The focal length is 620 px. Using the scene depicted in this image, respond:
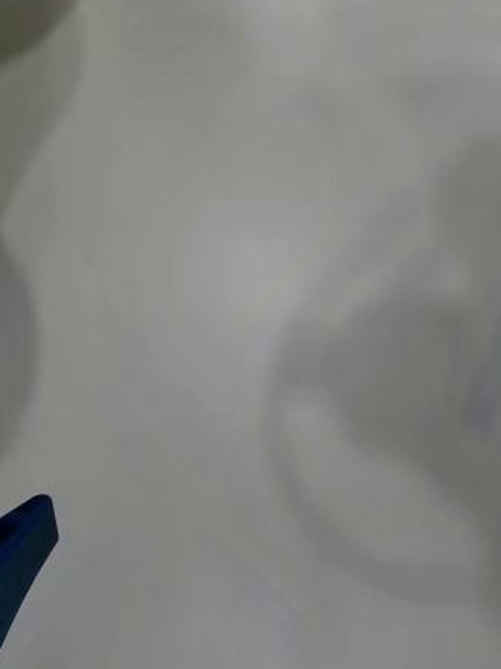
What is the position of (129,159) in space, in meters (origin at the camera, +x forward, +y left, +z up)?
(0.410, 0.079, 0.115)

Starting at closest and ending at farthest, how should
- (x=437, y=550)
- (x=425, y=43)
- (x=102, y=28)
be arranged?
(x=437, y=550)
(x=425, y=43)
(x=102, y=28)

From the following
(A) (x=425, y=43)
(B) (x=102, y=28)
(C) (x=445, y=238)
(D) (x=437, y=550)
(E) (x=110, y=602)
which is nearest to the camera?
(D) (x=437, y=550)

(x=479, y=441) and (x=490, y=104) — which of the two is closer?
(x=479, y=441)

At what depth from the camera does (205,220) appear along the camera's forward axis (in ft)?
1.272

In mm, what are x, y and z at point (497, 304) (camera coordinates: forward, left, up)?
(340, -140, 17)

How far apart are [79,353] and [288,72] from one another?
22.8cm

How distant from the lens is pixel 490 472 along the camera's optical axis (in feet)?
1.038

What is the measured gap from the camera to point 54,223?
406mm

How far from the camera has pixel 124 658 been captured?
323 mm

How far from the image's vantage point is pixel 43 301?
39.1 centimetres

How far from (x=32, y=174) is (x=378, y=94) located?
0.768ft

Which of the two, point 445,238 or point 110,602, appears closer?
point 110,602

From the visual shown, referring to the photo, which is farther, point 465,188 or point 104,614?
point 465,188

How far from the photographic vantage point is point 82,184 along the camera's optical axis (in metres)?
0.411

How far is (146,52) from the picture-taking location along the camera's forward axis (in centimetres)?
43.3

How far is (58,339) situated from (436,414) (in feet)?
0.744

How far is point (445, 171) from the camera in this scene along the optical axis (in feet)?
1.212

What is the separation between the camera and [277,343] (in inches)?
14.03

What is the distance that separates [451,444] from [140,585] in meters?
0.183

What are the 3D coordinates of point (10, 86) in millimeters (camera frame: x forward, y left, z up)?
(444, 169, 175)

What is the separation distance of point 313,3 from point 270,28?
0.117 feet

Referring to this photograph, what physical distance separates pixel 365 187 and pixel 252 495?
0.642ft
